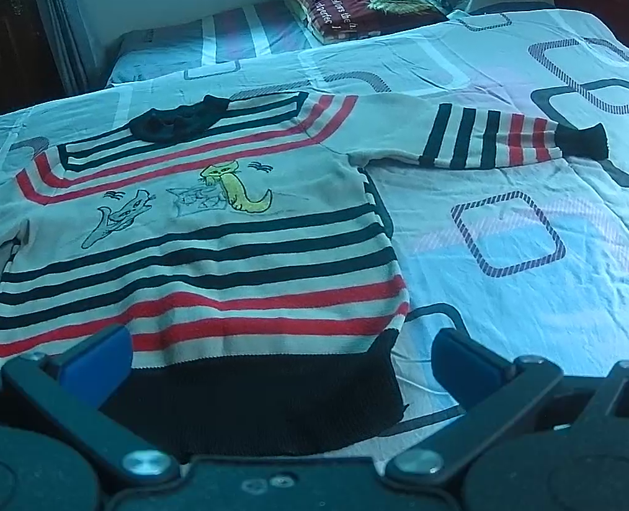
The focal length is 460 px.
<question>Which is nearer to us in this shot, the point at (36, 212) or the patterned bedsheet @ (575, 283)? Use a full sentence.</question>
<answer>Depth-wise, of the point at (36, 212) and the patterned bedsheet @ (575, 283), the nearer is the patterned bedsheet @ (575, 283).</answer>
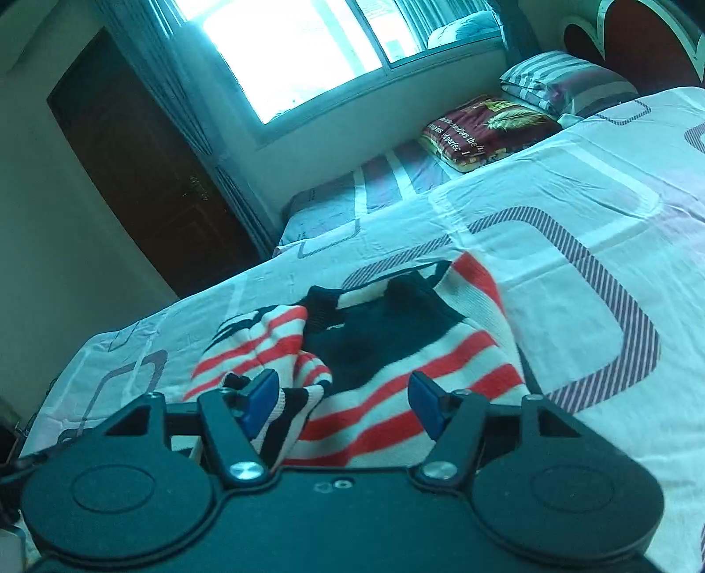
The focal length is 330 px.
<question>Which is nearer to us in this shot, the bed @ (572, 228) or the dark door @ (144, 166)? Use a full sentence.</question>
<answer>Depth-wise, of the bed @ (572, 228) and the dark door @ (144, 166), the nearer is the bed.</answer>
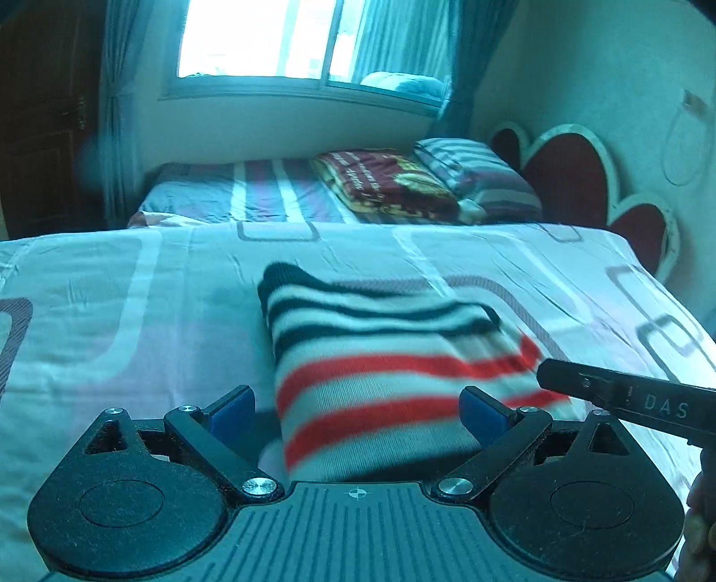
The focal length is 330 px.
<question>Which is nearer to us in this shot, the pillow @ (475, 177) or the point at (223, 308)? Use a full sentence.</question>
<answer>Depth-wise, of the pillow @ (475, 177) and the point at (223, 308), the nearer is the point at (223, 308).</answer>
